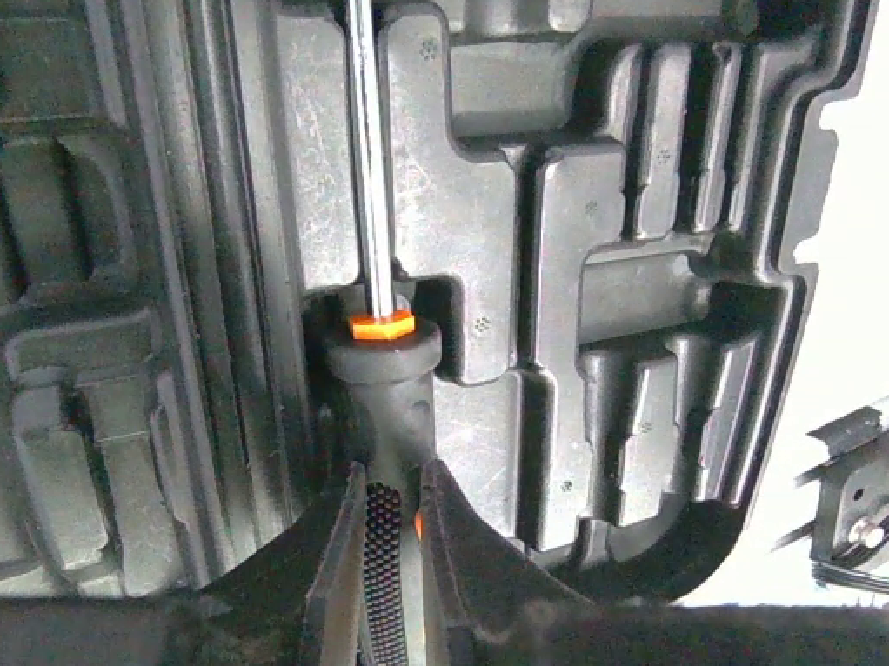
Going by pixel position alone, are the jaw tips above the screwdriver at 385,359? No.
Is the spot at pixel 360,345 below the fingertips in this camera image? No.
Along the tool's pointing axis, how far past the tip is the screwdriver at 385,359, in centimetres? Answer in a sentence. In the pointing direction, the distance still to close between the jaws and the screwdriver at 385,359 is 0.6 centimetres.
